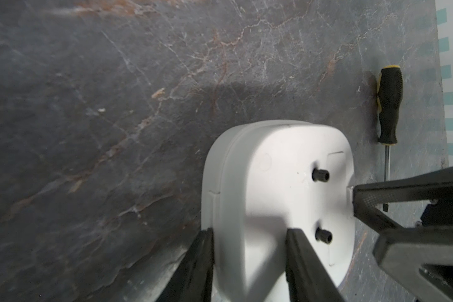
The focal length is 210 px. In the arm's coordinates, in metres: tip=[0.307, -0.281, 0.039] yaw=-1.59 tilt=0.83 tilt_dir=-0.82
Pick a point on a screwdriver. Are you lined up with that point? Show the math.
Screwdriver: pixel (389, 105)
Where the gripper would land if it went straight down: (247, 243)
Offset right in the picture ≈ 0.200 m
Offset up in the picture ≈ 0.079 m
Picture right, in the arm's axes = (cos(yaw), sin(yaw)) = (cos(-1.59), sin(-1.59)) = (-0.019, -1.000)
Picture up, in the arm's axes = (-sin(yaw), cos(yaw)) = (1.000, -0.019)
Move = offset right · picture right + offset up · picture up = 0.200 · (-0.019, -1.000) + 0.079 · (1.000, -0.019) = (0.075, -0.202) m
Target = tip + move = (0.307, -0.281) + (0.075, -0.202) = (0.382, -0.483) m
Length of the move = √(0.075² + (-0.202)²) = 0.215 m
Lined up (within 0.02 m)? 0.215 ≥ 0.02, so no
